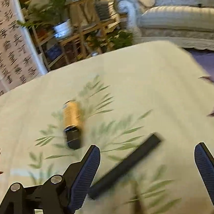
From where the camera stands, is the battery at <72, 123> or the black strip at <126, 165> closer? The black strip is the nearer one.
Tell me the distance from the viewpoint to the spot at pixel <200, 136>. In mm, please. I'd say 145 mm.
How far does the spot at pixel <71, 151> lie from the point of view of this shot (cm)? That's 18.9 cm.
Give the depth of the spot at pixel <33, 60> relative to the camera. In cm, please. Roughly 109.5 cm.
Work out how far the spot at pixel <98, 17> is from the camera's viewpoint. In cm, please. 125.6 cm, roughly.
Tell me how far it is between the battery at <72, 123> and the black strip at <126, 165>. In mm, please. Just about 88 mm.
